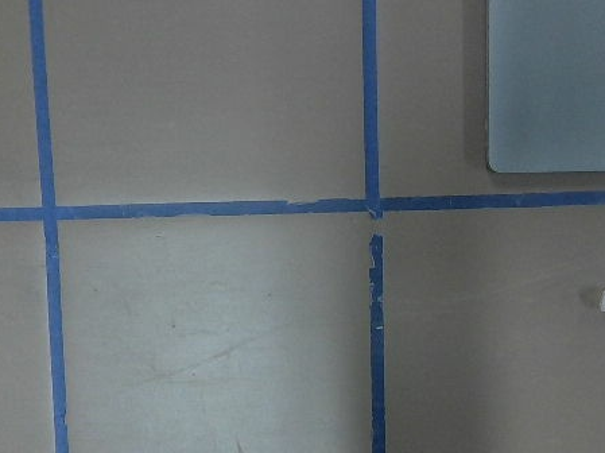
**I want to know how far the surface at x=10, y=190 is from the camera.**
454 millimeters

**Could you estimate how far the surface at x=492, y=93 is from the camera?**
440 millimeters

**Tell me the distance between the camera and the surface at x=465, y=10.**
442 millimeters

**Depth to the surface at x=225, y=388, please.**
457 millimeters

